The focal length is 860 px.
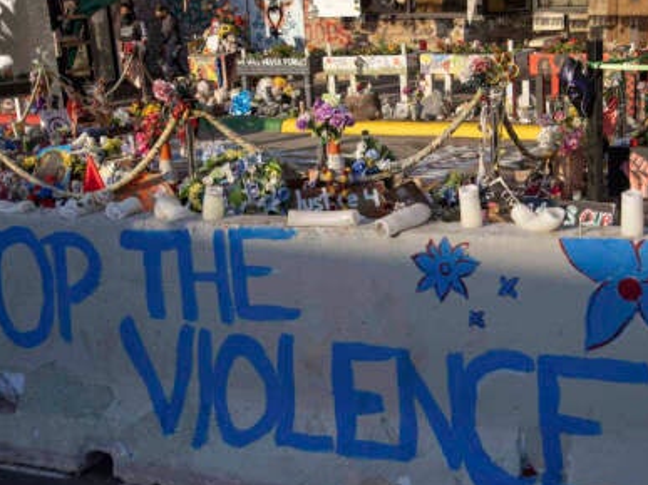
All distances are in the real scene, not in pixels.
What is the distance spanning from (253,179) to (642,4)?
12767 mm

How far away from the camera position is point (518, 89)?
14460 mm

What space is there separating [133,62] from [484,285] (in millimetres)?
12987

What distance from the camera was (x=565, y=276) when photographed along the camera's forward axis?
12.1 feet

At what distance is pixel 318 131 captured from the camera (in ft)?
24.6

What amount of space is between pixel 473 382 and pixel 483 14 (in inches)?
601

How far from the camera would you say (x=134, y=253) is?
4.63 meters

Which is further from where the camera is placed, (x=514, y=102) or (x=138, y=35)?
(x=138, y=35)

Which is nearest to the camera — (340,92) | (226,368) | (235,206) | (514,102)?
(226,368)

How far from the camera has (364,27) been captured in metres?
19.1

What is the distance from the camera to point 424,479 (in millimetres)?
4004

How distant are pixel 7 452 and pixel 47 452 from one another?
0.88 ft

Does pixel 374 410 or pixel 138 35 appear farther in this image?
pixel 138 35

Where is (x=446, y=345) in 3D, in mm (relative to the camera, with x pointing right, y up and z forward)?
(568, -474, 3959)

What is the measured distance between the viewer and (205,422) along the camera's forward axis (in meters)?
4.50

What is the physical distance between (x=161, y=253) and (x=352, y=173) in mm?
2823

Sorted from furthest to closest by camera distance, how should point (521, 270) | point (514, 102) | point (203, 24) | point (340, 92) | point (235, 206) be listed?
point (203, 24)
point (340, 92)
point (514, 102)
point (235, 206)
point (521, 270)

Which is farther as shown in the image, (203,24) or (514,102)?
(203,24)

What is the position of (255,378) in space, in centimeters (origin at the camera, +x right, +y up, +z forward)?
(-34, -68, 440)

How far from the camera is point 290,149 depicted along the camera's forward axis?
519 inches

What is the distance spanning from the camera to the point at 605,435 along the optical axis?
3713mm

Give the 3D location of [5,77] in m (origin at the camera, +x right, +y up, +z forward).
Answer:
(-5.95, 3.11, 16.45)

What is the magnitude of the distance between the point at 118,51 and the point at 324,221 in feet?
50.8
